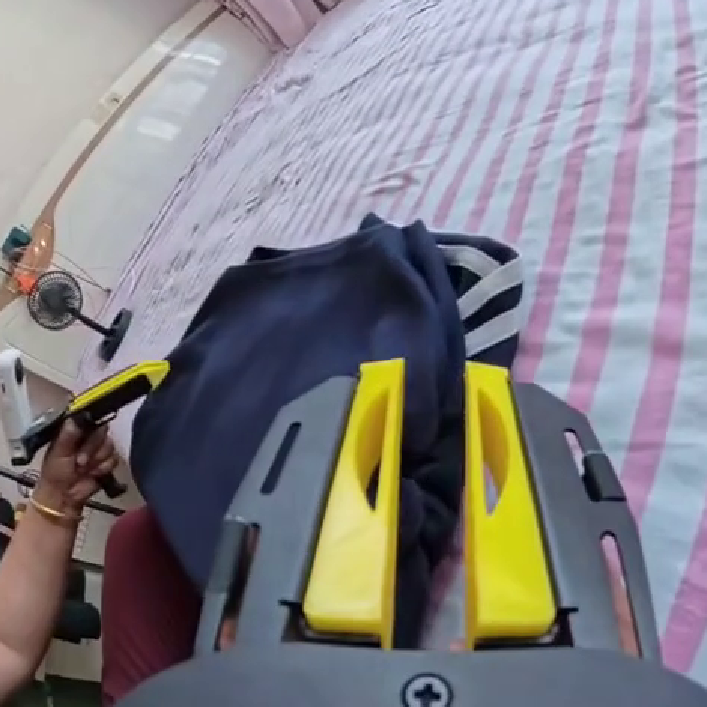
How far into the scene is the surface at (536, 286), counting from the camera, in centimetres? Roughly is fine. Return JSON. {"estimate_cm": 24}
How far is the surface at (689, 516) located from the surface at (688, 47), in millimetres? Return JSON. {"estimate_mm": 363}
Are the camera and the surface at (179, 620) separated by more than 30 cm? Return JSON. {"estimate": true}
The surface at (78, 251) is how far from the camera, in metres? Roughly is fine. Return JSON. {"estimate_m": 1.70}
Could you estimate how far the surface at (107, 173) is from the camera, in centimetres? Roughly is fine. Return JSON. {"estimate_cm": 176}
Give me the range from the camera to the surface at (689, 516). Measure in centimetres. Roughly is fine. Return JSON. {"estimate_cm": 12}
